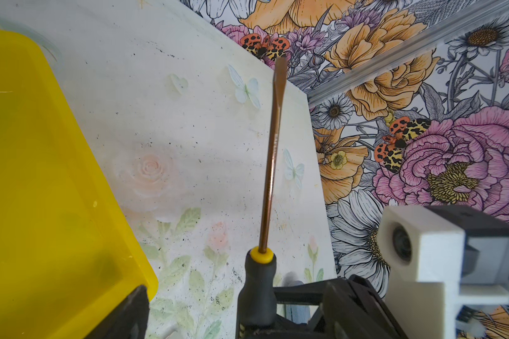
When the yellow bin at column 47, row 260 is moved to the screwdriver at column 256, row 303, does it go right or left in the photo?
right

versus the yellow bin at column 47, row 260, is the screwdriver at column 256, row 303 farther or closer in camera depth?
closer

